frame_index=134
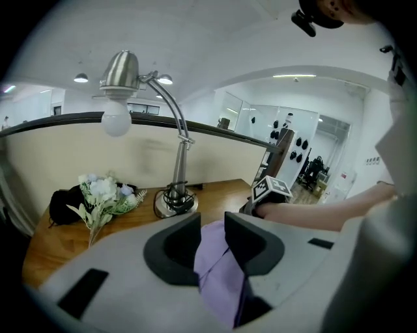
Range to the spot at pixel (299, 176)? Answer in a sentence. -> I'd estimate 3.213 meters.
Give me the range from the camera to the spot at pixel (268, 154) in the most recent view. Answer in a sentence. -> It's about 1.028 meters away.
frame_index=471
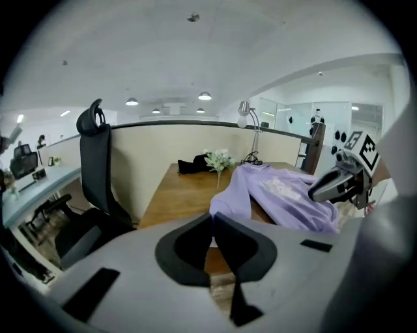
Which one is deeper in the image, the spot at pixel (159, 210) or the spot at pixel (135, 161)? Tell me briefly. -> Probably the spot at pixel (135, 161).
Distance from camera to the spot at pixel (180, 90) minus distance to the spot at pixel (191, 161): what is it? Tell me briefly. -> Something like 2.970 meters.
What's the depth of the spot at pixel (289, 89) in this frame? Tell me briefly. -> Roughly 2.506 meters.
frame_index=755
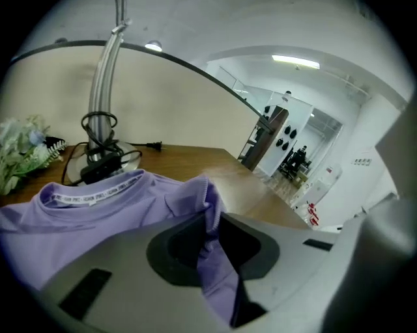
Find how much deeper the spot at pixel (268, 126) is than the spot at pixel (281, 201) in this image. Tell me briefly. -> About 0.535 meters further away.
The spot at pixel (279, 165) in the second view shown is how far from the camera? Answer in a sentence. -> It's roughly 0.711 meters from the lens.
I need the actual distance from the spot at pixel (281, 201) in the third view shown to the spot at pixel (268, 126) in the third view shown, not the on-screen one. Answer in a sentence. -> I get 0.798 meters.
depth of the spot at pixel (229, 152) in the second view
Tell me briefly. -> About 0.694 meters from the camera.
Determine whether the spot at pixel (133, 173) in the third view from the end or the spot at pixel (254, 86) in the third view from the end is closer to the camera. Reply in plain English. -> The spot at pixel (133, 173) in the third view from the end.
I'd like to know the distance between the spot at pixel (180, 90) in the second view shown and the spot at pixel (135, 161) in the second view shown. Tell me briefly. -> Close to 4.566 meters.
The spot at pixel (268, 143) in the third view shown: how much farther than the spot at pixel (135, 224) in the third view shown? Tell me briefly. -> Just about 0.939 meters.
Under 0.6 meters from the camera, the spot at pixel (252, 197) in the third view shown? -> yes
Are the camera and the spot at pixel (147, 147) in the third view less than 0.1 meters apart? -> no
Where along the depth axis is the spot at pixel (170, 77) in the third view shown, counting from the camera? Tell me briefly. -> 0.199 meters or so.
